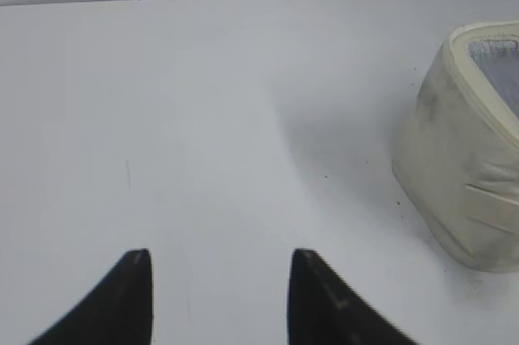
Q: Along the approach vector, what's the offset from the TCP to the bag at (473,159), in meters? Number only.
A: 0.215
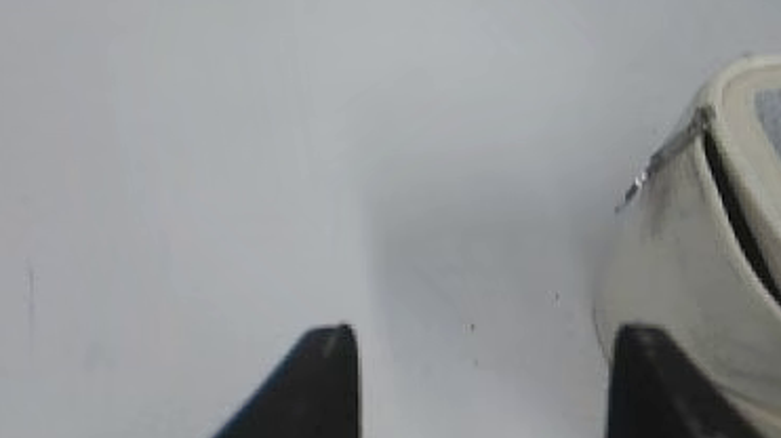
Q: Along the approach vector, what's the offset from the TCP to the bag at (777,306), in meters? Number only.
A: 0.199
